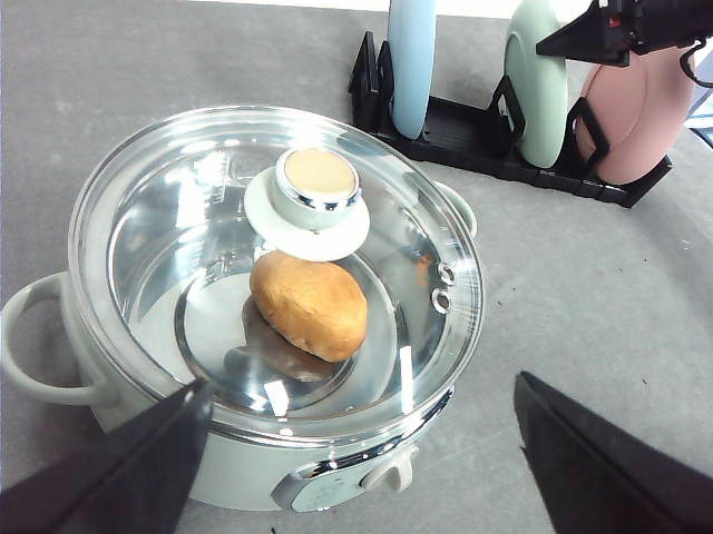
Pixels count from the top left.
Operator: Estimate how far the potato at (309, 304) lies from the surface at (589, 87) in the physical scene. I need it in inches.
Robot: 21.9 inches
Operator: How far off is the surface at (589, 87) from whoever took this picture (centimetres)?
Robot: 68.7 centimetres
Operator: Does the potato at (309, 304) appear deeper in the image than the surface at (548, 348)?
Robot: No
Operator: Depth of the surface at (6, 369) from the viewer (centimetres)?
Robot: 23.4 centimetres
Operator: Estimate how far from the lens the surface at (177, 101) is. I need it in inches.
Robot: 22.1 inches
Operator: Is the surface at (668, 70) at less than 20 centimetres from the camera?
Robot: No
